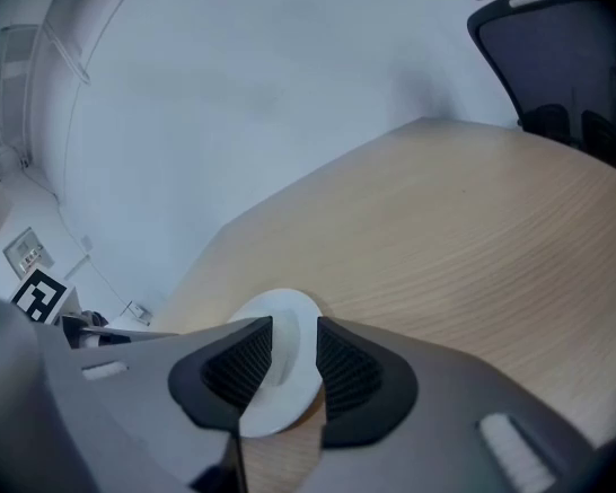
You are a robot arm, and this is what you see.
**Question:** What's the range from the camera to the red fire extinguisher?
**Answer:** I can't find the red fire extinguisher in this picture.

**Question:** How far off is the plate from whoever took this picture?
**Answer:** Around 7.1 in.

